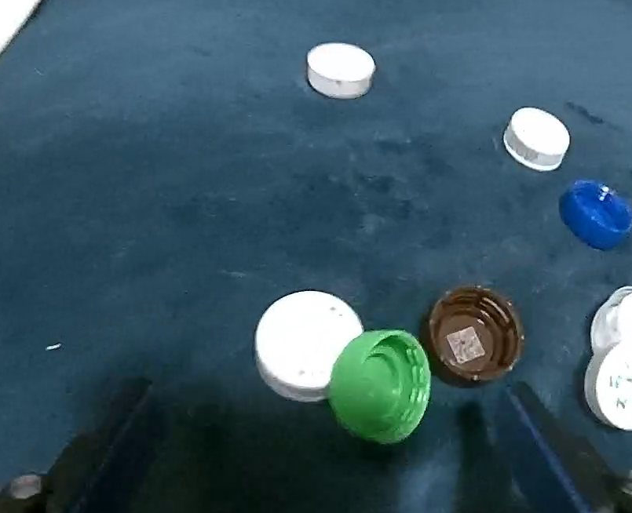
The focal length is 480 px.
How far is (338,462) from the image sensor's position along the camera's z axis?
0.12m

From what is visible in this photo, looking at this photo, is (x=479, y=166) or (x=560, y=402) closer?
(x=560, y=402)

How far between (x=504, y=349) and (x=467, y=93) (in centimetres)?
12.9

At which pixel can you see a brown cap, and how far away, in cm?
[476, 336], 13.6 cm

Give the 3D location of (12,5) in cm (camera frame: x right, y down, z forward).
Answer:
(-19.7, -16.1, 23.4)

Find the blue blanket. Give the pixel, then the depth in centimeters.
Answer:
(180,207), 16.2 centimeters

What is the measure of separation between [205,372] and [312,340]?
33 millimetres

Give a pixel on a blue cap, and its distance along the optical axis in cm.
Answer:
[597,215], 16.2 cm

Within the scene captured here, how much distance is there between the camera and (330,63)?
19.9cm

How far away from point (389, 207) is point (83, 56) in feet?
0.56

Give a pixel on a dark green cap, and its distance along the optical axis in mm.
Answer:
[381,387], 114 mm

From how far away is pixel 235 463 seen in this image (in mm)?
121

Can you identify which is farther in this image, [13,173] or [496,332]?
[13,173]

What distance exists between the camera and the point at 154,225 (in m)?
0.16

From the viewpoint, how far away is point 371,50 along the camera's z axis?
219 mm

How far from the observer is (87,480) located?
0.08 metres

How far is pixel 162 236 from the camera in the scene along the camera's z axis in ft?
0.51

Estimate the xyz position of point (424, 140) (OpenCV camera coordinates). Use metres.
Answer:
(0.043, -0.047, 0.187)

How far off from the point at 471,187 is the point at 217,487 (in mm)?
136

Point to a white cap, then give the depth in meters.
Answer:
[309, 344], 0.128 meters

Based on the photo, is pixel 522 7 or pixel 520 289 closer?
pixel 520 289

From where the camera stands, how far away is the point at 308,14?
0.23 m
